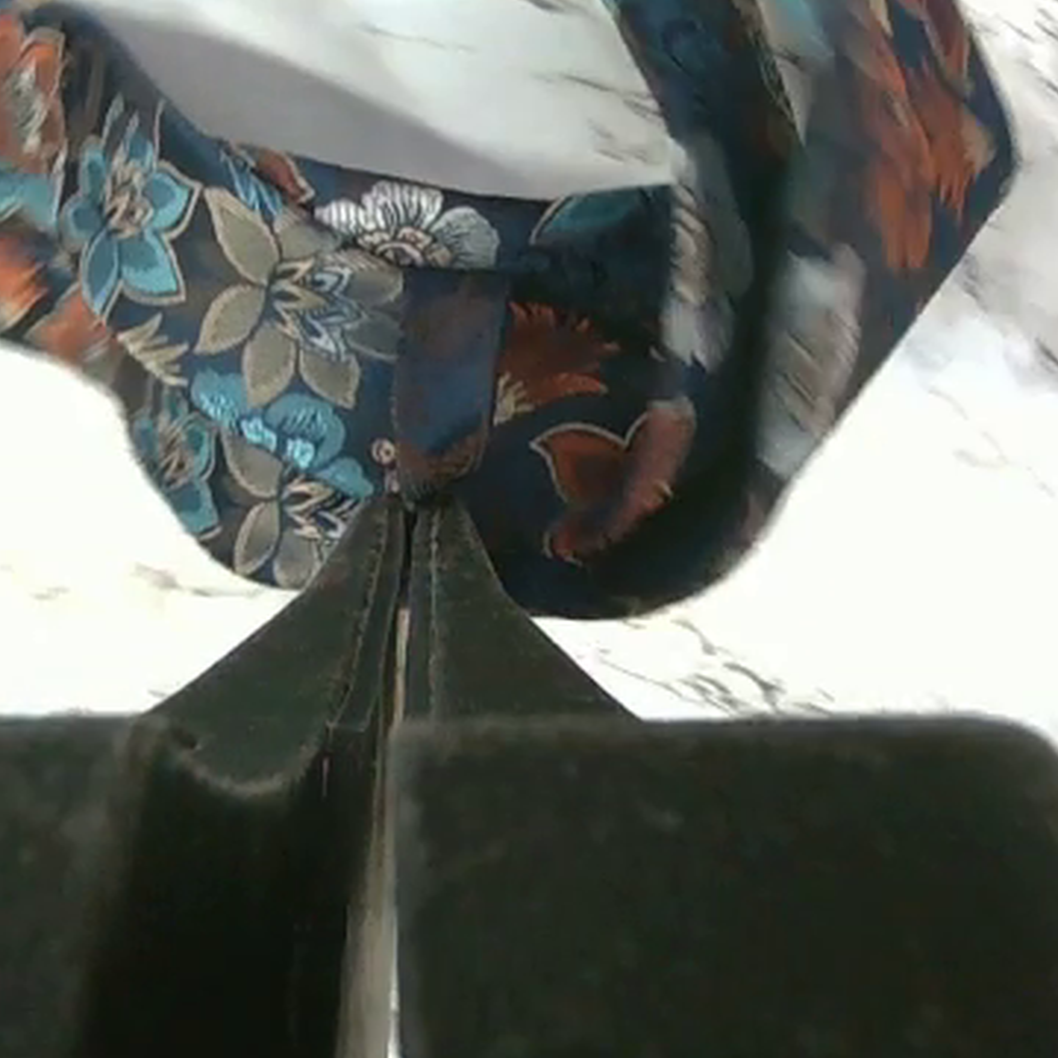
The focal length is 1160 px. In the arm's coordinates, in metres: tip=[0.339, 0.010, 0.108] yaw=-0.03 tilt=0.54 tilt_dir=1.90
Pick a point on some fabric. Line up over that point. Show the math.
Fabric: pixel (612, 368)
Going straight down, the gripper lands at: (536, 295)
Error right in the picture: about 0.022 m
Error up in the picture: about 0.009 m (as if seen from straight overhead; perspective puts the point's pixel below the landing spot)
Picture right, in the arm's axes = (cos(yaw), sin(yaw)) = (cos(-0.03), sin(-0.03)) = (1.000, -0.030)
Picture up, in the arm's axes = (-sin(yaw), cos(yaw)) = (0.030, 1.000)
Move = error right * picture right + error up * picture up = 0.022 * (1.000, -0.030) + 0.009 * (0.030, 1.000) = (0.022, 0.008) m
New position = tip + move = (0.339, 0.010) + (0.022, 0.008) = (0.361, 0.018) m
Distance to move = sqrt(0.022^2 + 0.008^2) = 0.023 m
Lined up to begin with (within 0.02 m)? 0.023 >= 0.02, so no
